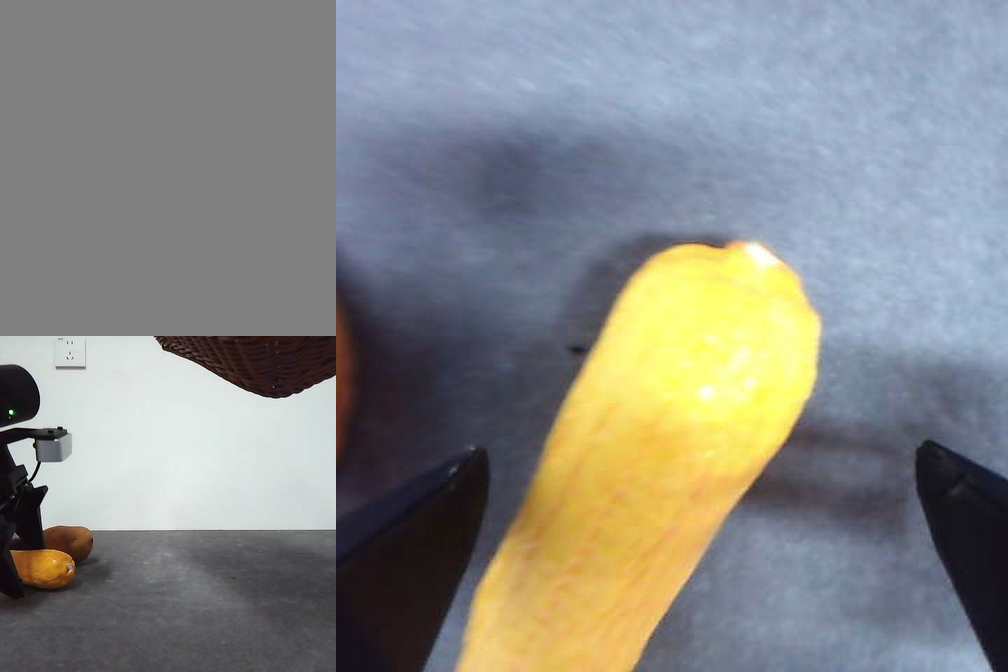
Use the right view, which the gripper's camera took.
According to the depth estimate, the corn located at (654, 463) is 11.7 centimetres from the camera.
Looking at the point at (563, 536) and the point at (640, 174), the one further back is the point at (640, 174).
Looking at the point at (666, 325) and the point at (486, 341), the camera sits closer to the point at (666, 325).
